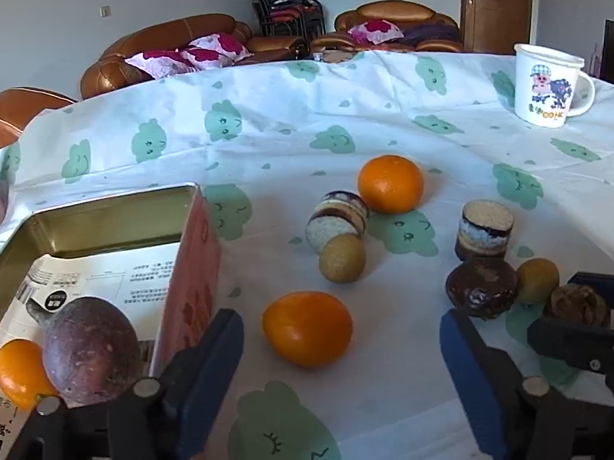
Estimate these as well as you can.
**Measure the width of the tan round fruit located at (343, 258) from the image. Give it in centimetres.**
2.6 cm

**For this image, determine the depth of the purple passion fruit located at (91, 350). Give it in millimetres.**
114 mm

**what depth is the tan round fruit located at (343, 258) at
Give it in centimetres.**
19.3 cm

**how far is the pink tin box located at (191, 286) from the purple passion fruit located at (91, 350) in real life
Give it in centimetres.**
5.7 cm

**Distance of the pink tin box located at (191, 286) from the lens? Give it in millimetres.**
157 mm

